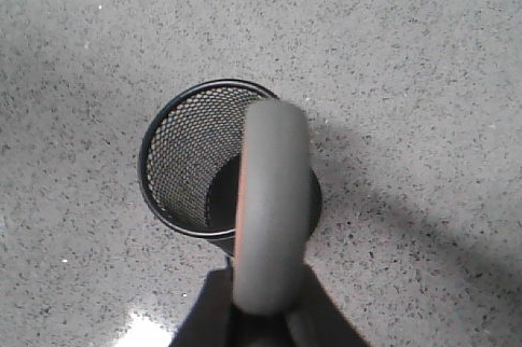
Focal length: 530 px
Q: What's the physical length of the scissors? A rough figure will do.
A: 4 cm
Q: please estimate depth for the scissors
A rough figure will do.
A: 8 cm
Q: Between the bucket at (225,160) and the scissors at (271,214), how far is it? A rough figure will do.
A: 29 cm
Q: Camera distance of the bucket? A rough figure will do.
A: 37 cm
